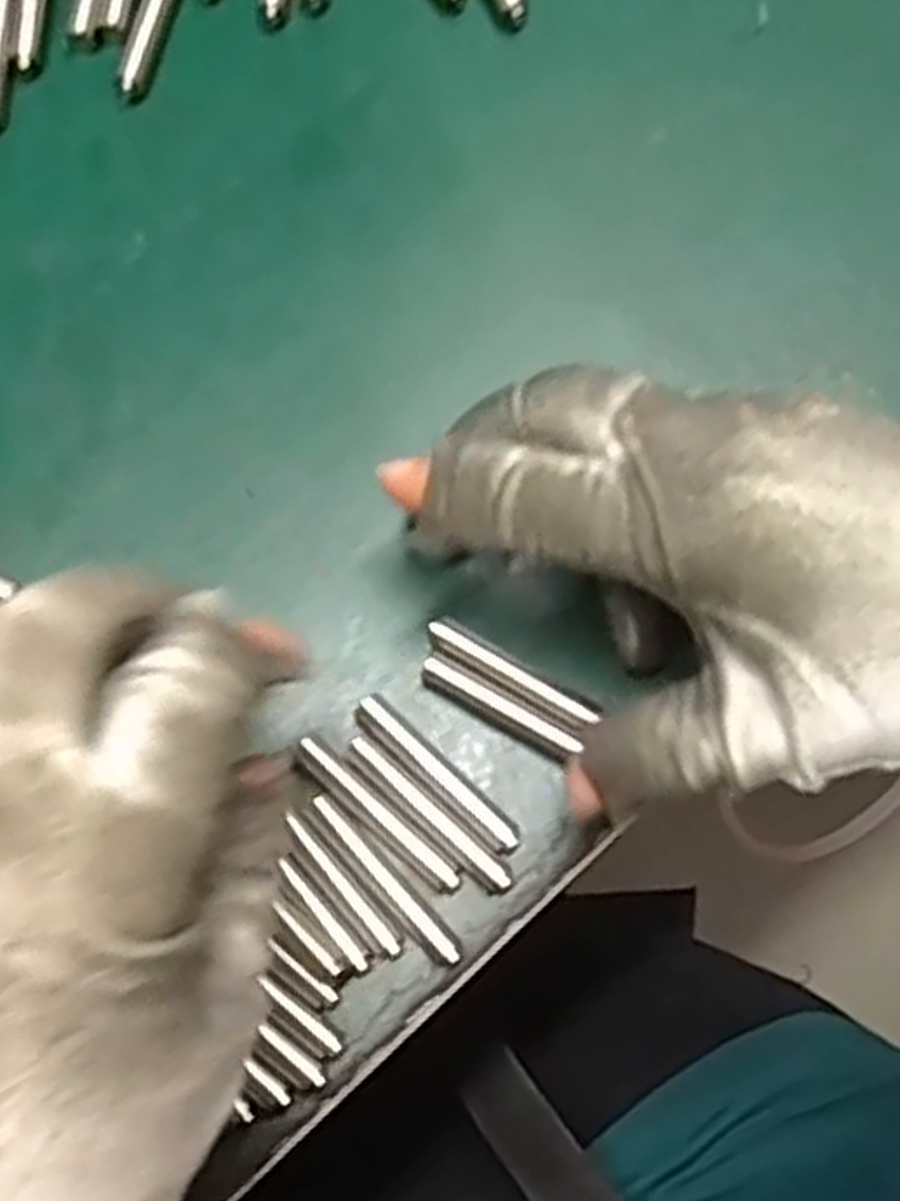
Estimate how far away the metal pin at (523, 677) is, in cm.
29.0
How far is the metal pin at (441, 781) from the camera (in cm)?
28.6
